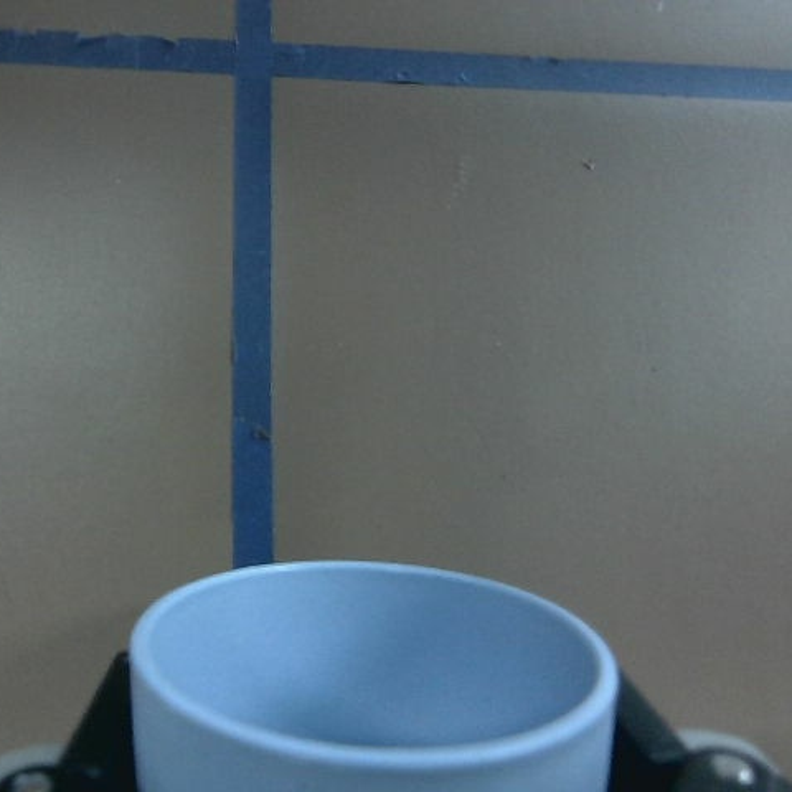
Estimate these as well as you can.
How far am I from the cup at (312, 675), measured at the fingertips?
0.008 metres
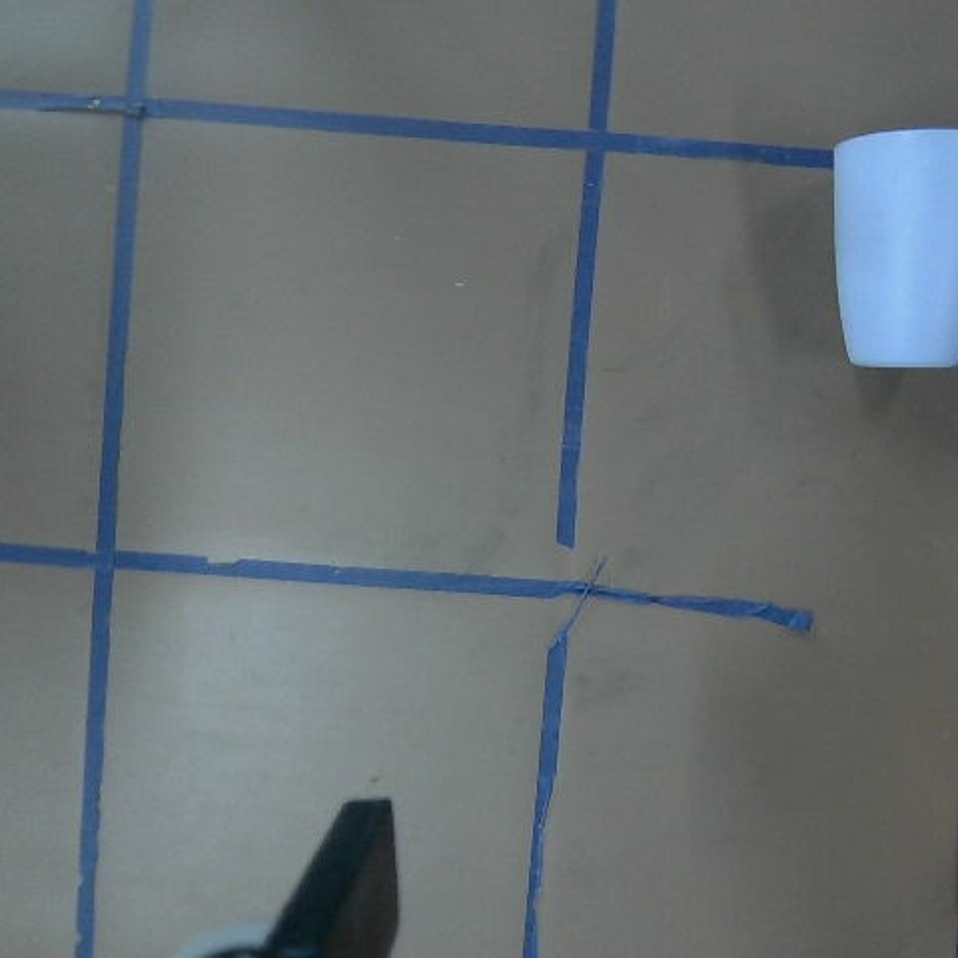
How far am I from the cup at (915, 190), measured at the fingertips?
0.352 metres
